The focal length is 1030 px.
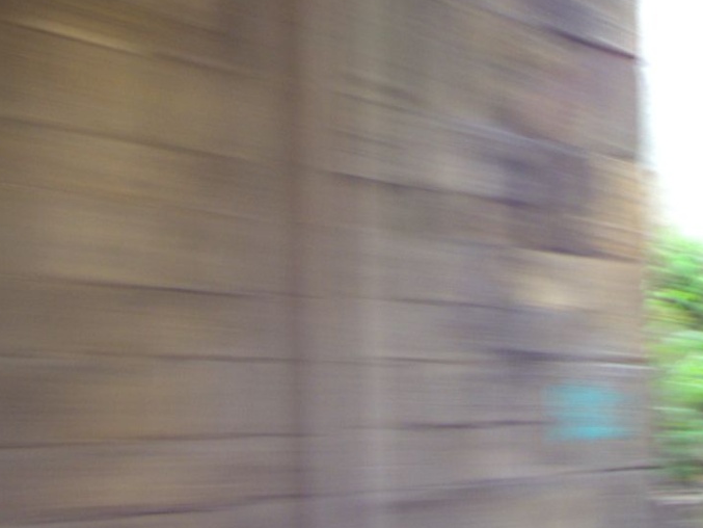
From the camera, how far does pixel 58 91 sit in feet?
9.82

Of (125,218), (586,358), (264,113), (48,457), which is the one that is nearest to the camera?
(48,457)

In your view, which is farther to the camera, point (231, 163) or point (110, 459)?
point (231, 163)

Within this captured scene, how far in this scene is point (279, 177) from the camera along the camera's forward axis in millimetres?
3393

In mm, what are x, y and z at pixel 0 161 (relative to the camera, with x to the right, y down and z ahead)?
(-926, -254, 2856)

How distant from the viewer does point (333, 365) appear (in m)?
3.39

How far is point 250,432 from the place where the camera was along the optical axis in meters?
3.20

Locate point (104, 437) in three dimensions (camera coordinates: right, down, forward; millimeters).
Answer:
(-692, 472, 2935)

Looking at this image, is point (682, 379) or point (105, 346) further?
point (682, 379)

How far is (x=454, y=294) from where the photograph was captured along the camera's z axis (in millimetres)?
3783

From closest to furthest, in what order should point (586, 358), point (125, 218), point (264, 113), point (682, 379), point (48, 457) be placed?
1. point (48, 457)
2. point (125, 218)
3. point (264, 113)
4. point (586, 358)
5. point (682, 379)

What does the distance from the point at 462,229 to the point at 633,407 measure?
1172 mm

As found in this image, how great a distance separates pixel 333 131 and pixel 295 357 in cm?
73

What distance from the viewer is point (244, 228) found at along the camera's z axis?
10.8 ft

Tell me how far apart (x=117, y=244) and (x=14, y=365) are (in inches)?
17.9

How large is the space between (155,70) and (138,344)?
0.79m

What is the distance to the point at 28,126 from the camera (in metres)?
2.91

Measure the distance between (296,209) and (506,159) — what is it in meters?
0.99

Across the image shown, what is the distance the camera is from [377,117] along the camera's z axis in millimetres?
3671

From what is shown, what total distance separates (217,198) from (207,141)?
0.53 feet

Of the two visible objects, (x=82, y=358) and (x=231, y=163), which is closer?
(x=82, y=358)

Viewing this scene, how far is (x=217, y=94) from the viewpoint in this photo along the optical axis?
10.8 feet

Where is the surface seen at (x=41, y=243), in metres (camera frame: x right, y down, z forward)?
(-0.84, -0.05, 2.90)
